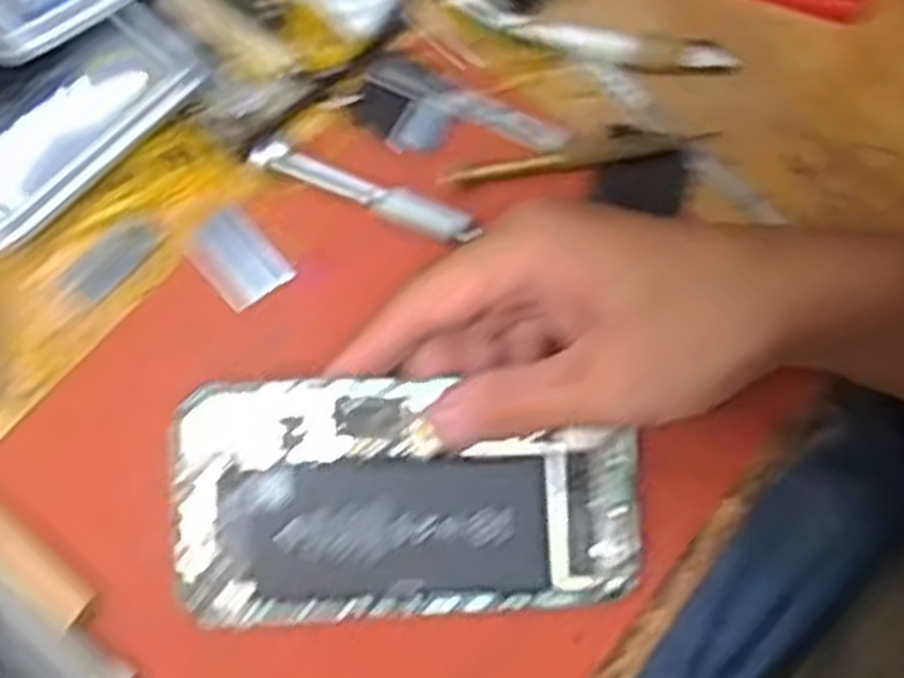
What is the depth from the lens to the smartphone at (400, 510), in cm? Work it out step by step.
Edge pixels: (170, 507), (638, 486)
Actual size across the view ≈ 15.4 cm
Apparent size = √((638 - 170)² + (507 - 486)²) = 468 px
Focal length ≈ 1050 px
Distance = focal length × actual size / apparent size = 1050 × 15.4 / 468 = 34.6 cm
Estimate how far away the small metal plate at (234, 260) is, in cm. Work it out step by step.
Edge pixels: (203, 219), (270, 294)
Actual size across the view ≈ 3.7 cm
Apparent size = √((270 - 203)² + (294 - 219)²) = 101 px
Distance = focal length × actual size / apparent size = 1050 × 3.7 / 101 = 38.5 cm
